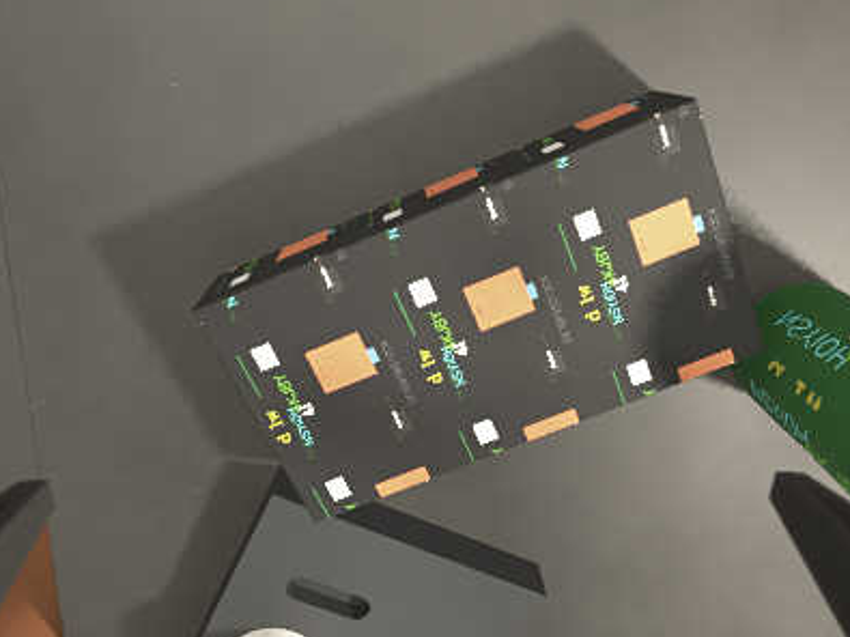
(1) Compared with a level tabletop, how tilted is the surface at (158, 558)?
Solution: about 0 deg
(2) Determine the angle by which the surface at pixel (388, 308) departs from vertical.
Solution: about 90 deg
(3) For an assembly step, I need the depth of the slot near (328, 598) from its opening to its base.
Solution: about 1.0 centimeters
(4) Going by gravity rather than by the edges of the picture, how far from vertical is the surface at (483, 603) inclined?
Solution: about 90 deg
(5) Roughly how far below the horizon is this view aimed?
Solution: about 67 deg
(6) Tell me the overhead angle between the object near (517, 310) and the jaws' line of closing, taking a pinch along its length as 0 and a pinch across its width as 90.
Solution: about 23 deg
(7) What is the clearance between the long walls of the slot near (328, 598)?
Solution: about 1.5 centimeters
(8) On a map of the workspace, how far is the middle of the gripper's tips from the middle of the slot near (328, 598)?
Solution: about 21.5 centimeters
